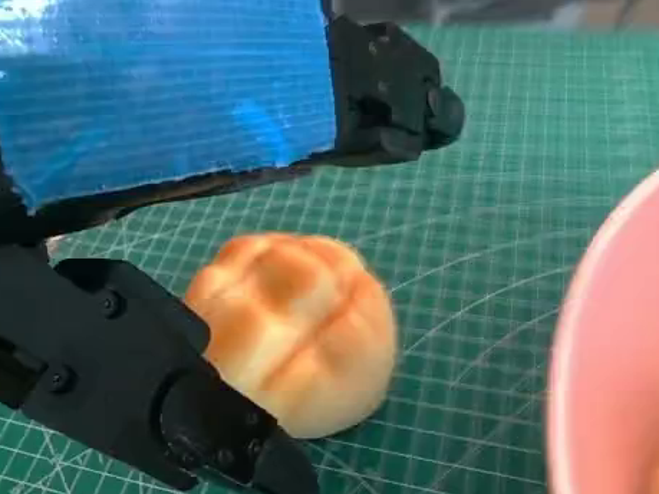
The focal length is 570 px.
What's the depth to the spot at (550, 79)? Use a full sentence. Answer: The spot at (550, 79) appears at a camera distance of 29.1 cm.
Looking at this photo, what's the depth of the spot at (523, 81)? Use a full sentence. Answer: Relative to the camera, the spot at (523, 81) sits at a depth of 29.4 cm.
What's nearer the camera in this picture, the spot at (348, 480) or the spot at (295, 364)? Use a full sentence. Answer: Of the spot at (348, 480) and the spot at (295, 364), the lower depth value goes to the spot at (295, 364).
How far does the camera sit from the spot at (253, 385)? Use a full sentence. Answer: The range from the camera to the spot at (253, 385) is 15.4 cm.
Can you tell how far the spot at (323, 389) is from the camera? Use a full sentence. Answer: Seen from the camera, the spot at (323, 389) lies at a depth of 15.8 cm.
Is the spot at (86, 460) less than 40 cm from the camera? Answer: yes
